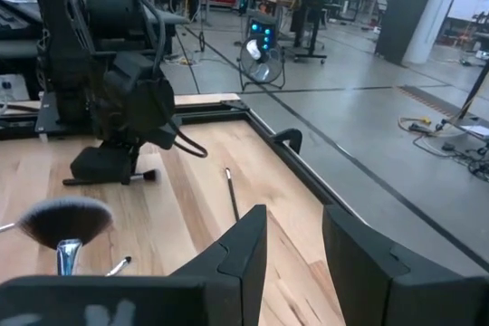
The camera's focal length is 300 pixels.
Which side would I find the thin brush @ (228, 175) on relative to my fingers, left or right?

left

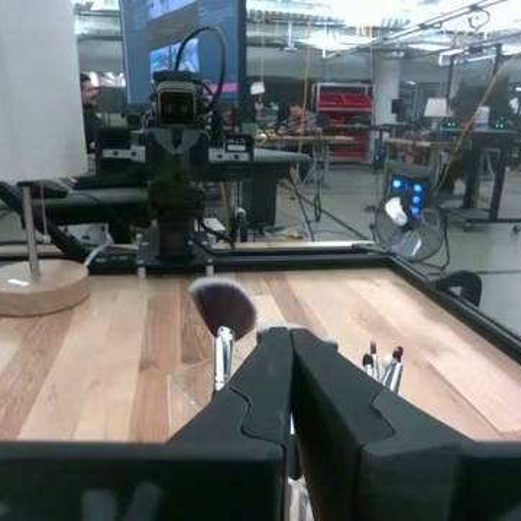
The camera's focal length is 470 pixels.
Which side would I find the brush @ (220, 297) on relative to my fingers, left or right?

left

